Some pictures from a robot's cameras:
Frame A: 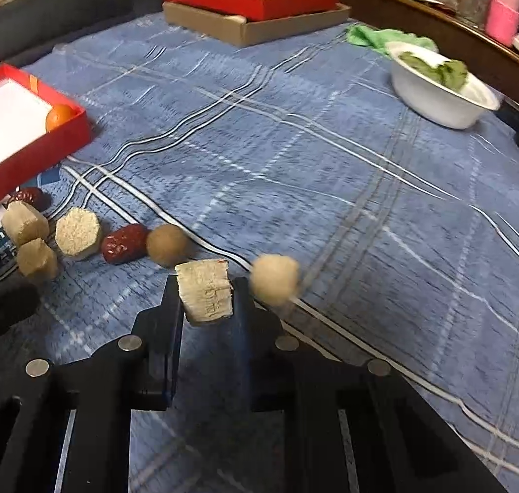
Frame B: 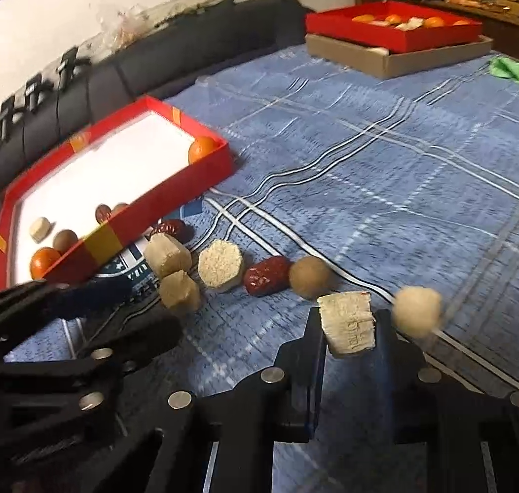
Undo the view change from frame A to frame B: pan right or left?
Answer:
Right.
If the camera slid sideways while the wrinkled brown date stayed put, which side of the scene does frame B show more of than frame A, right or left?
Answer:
Left.
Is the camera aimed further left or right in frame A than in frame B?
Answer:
Right.
